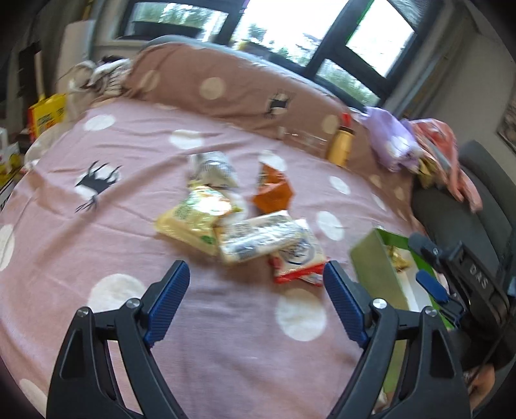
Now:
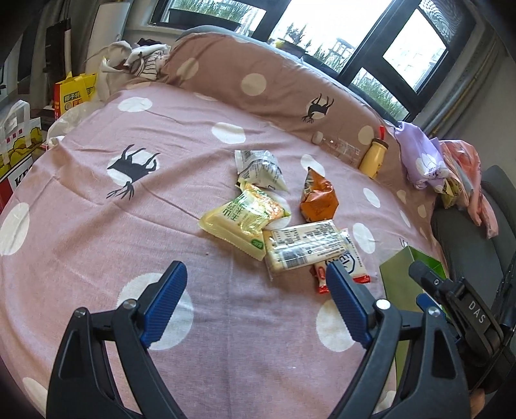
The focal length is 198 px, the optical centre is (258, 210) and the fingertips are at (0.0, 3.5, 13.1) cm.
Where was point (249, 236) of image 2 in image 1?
[198, 233]
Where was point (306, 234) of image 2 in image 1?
[257, 226]
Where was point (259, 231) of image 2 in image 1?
[208, 227]
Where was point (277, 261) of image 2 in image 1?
[228, 254]
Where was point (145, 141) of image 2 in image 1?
[108, 156]
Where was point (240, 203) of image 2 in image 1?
[188, 204]
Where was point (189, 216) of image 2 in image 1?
[145, 221]
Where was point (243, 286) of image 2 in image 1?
[197, 280]
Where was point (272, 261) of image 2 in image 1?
[223, 255]
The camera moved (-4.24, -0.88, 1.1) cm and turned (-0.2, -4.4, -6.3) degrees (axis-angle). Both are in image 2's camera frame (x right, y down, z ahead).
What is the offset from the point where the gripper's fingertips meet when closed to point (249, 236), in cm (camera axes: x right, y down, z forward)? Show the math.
Same point in image 1: (198, 233)
Lens distortion: small
With the camera's turn undone = (198, 233) rotated by (0.2, 4.4, 6.3) degrees = (212, 226)
Parallax in x = 212 - 249 = -37 px
Pixels from centre = 212 - 258 = -46 px
Depth = (focal length * move right - pixels from centre * move ahead) / parallax = (198 * (-4.24) - (-46) * 1.1) / (-37) = (-839.52 - (-50.6)) / (-37) = -788.92 / (-37) = 21.3 cm
Right of the camera = (x - centre x) * depth / focal length = (249 - 258) * 21.3 / 198 = -1.0 cm
Down from the camera = (y - centre y) * depth / focal length = (236 - 210) * 21.3 / 198 = 2.8 cm
From the fingertips = (right, down, depth) - fingertips = (-1.0, 2.8, 21.3) - (0.0, 3.5, 13.1) = (-1.0, -0.7, 8.2) cm
Would the fingertips close on that exact spot? no
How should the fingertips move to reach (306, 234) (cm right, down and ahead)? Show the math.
Same point in image 1: (257, 226)
Lens distortion: small
With the camera's turn undone = (257, 226) rotated by (0.2, 4.4, 6.3) degrees = (270, 226)
Parallax in x = 270 - 306 = -36 px
Pixels from centre = 270 - 258 = 12 px
Depth = (focal length * move right - pixels from centre * move ahead) / parallax = (198 * (-4.24) - 12 * 1.1) / (-36) = (-839.52 - 13.2) / (-36) = -852.72 / (-36) = 23.7 cm
Right of the camera = (x - centre x) * depth / focal length = (306 - 258) * 23.7 / 198 = 5.7 cm
Down from the camera = (y - centre y) * depth / focal length = (234 - 210) * 23.7 / 198 = 2.9 cm
From the fingertips = (right, down, depth) - fingertips = (5.7, 2.9, 23.7) - (0.0, 3.5, 13.1) = (5.7, -0.6, 10.6) cm
Would the fingertips close on that exact spot? no
